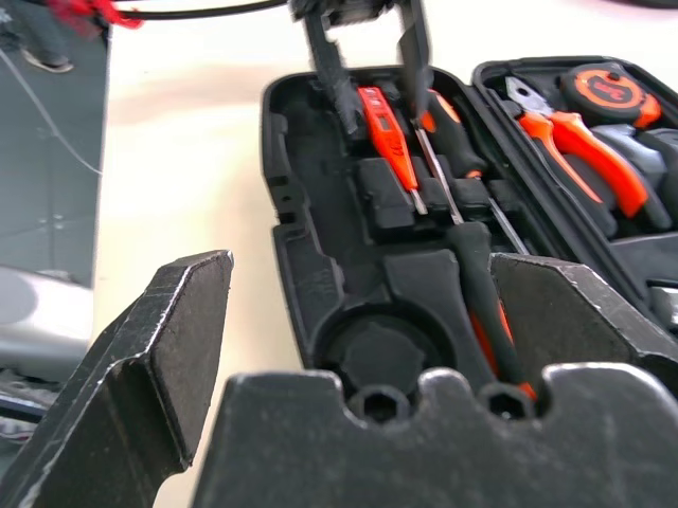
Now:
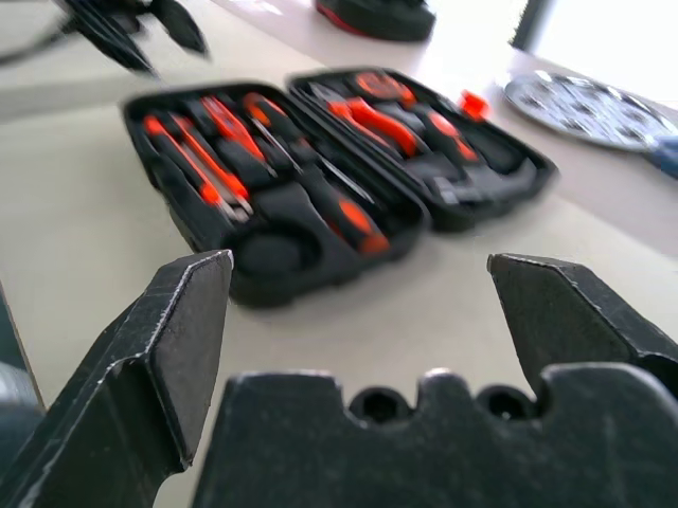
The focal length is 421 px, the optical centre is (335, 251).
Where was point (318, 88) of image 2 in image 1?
[515, 86]
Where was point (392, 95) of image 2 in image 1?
[625, 110]
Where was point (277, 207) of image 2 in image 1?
[409, 279]
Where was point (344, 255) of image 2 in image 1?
hidden
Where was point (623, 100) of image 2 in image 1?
out of view
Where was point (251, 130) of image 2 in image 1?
[411, 145]
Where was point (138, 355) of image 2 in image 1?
on the gripper
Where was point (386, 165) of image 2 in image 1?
[588, 242]
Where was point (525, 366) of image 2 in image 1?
on the gripper
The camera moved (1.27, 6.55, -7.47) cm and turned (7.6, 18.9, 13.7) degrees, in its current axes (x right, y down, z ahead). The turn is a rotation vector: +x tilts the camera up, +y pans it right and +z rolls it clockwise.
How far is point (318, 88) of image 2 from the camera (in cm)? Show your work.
Match in image 1: (515, 86)
Lens distortion: small
With the camera's turn undone = (515, 86) rotated by (-7.6, -18.9, -13.7) degrees = (331, 138)
Parallax in y = 138 − 88 = 50 px
Pixels from centre = 138 − 251 = -113 px
Depth = (focal length × move down − pixels from centre × move ahead) ÷ parallax = (421 × 6.55 − (-113) × (-7.47)) ÷ 50 = (2757.55 − 844.11) ÷ 50 = 1913.44 ÷ 50 = 38.3 cm
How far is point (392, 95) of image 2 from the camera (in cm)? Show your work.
Match in image 1: (625, 110)
Lens distortion: small
With the camera's turn undone = (625, 110) rotated by (-7.6, -18.9, -13.7) degrees = (420, 146)
Parallax in y = 146 − 95 = 51 px
Pixels from centre = 146 − 251 = -105 px
Depth = (focal length × move down − pixels from centre × move ahead) ÷ parallax = (421 × 6.55 − (-105) × (-7.47)) ÷ 51 = (2757.55 − 784.35) ÷ 51 = 1973.2 ÷ 51 = 38.7 cm
